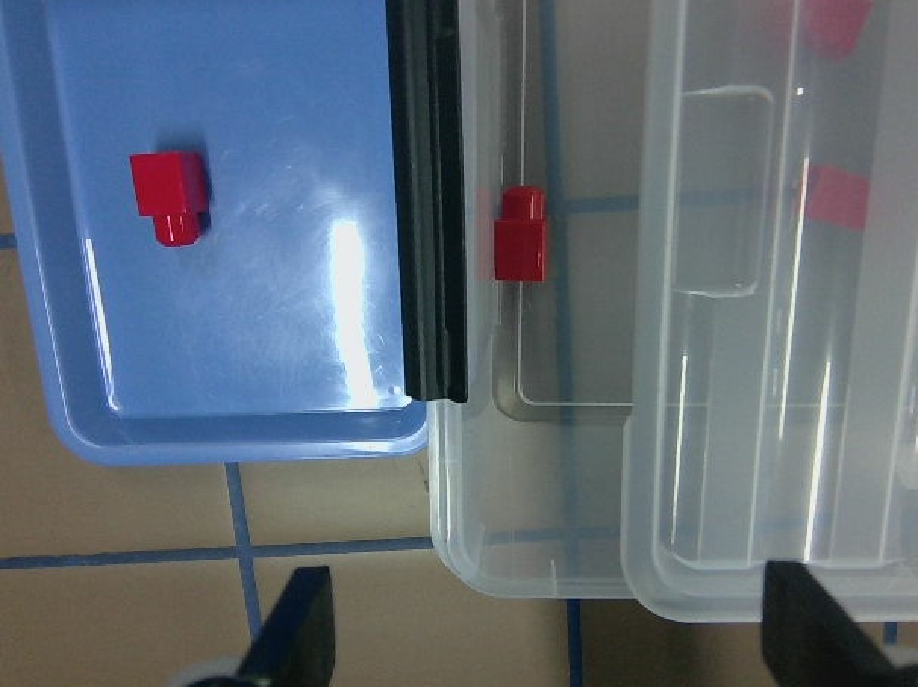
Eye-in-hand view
### Which way should I jog the tool to line it up with the red block @ (170, 179), left or right?
left

### How far should the fingers shift up or down, in the wrist frame, to be in line with the red block @ (170, 179)?
up: 119 mm

### Along the viewing direction, how far away is the red block @ (170, 179)?
roughly 429 mm

